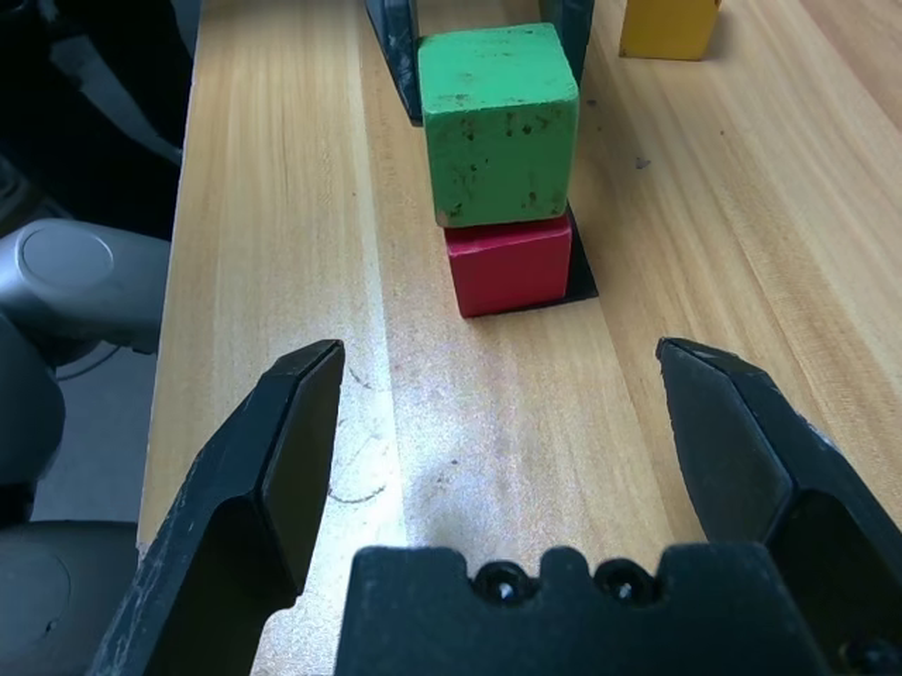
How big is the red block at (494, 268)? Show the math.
Physical size: about 3.8 cm
Edge pixels: (453, 274), (569, 260)
Size in the image = sqrt((569 - 453)^2 + (274 - 260)^2) = 117 px
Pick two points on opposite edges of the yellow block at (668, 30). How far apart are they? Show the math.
Physical size: about 3.8 cm
Edge pixels: (622, 30), (712, 30)
Size in the image = 712 - 622 = 90 px
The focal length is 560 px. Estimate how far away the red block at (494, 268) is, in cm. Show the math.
Distance from the camera = focal length * physical size / size in the image = 560 * 3.8 / 117 = 18.2 cm
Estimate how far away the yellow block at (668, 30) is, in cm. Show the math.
Distance from the camera = focal length * physical size / size in the image = 560 * 3.8 / 90 = 23.6 cm
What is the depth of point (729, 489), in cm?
9.2
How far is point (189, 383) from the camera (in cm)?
20.4
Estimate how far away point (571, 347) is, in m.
0.194
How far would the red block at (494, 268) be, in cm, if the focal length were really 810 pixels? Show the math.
Distance from the camera = focal length * physical size / size in the image = 810 * 3.8 / 117 = 26.3 cm
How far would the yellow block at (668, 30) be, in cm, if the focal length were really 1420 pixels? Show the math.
Distance from the camera = focal length * physical size / size in the image = 1420 * 3.8 / 90 = 60.0 cm
